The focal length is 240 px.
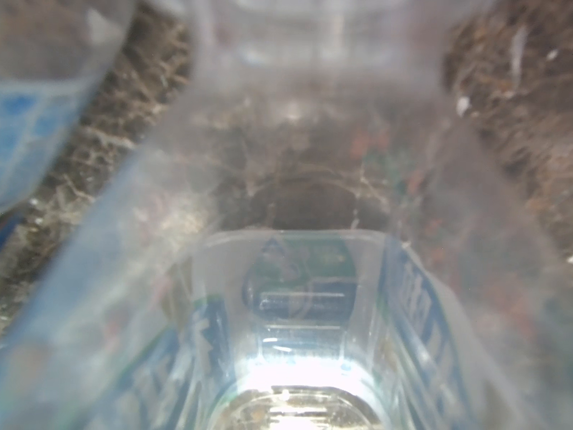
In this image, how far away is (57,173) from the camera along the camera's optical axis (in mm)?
69

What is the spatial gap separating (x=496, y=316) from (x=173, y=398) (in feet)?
0.355

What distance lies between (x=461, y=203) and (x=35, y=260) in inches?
5.21

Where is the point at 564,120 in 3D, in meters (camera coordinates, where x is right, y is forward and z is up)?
(0.068, 0.057, 0.022)

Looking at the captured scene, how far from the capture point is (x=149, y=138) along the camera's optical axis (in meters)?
0.064

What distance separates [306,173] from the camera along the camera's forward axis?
65 millimetres

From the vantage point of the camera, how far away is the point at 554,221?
0.220 feet

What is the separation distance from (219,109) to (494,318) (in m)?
0.110

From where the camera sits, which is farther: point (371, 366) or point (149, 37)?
point (371, 366)

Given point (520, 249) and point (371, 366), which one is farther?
point (371, 366)

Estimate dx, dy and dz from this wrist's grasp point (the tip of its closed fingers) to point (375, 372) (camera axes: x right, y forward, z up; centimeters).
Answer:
(3.2, 0.0, -0.5)

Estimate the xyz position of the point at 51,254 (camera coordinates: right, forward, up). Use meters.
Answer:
(-0.075, 0.080, -0.012)

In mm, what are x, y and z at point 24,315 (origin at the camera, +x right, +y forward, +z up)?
(-95, 91, -34)

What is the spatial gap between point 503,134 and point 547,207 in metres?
0.027

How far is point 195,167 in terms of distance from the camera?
2.58 inches

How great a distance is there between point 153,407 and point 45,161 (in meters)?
0.090

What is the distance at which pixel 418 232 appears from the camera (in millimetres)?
70

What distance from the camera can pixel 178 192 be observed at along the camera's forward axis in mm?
69

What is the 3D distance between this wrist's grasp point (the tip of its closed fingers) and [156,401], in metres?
0.056

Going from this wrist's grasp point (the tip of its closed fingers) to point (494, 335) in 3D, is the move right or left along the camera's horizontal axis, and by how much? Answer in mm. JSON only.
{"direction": "right", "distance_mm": 75}

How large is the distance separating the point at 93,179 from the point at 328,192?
65 millimetres

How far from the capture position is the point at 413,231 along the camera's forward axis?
7.0 cm

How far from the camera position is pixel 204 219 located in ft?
0.233
